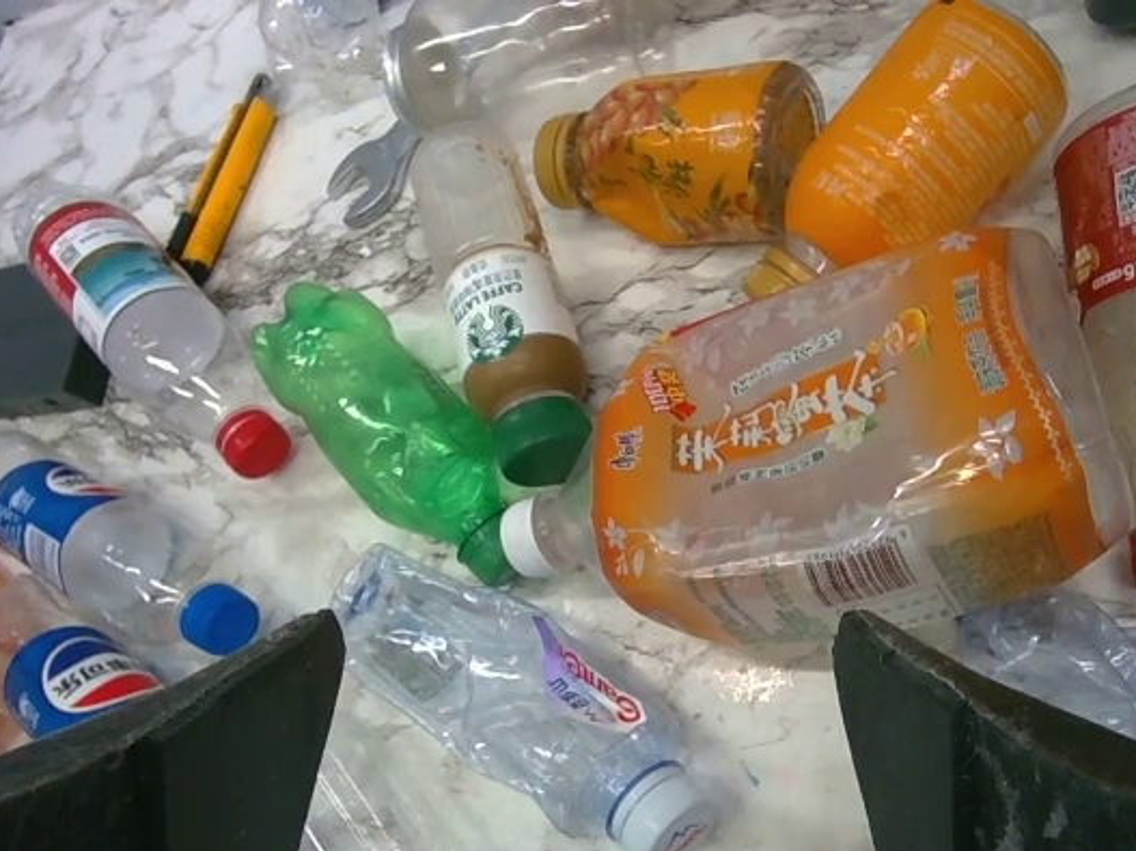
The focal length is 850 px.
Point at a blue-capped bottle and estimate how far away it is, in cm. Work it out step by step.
Position in the image: (100, 543)
Opposite edges: (67, 597), (130, 493)
Apparent span = sqrt((130 - 67)^2 + (597 - 493)^2) = 122 px
True span: about 5.7 cm
Distance = focal length * true span / apparent span = 850 * 5.7 / 122 = 39.7 cm
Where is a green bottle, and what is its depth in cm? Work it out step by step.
Position in the image: (406, 442)
Opposite edges: (349, 482), (450, 388)
Apparent span = sqrt((450 - 349)^2 + (482 - 388)^2) = 138 px
True span: about 5.7 cm
Distance = focal length * true span / apparent span = 850 * 5.7 / 138 = 35.1 cm
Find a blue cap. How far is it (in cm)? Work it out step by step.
Position in the image: (218, 619)
Opposite edges: (200, 647), (237, 591)
Apparent span = sqrt((237 - 200)^2 + (647 - 591)^2) = 67 px
True span: about 2.9 cm
Distance = focal length * true span / apparent span = 850 * 2.9 / 67 = 36.8 cm
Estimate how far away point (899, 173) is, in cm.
27.8
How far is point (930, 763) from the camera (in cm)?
10.4
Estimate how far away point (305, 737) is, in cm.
13.4
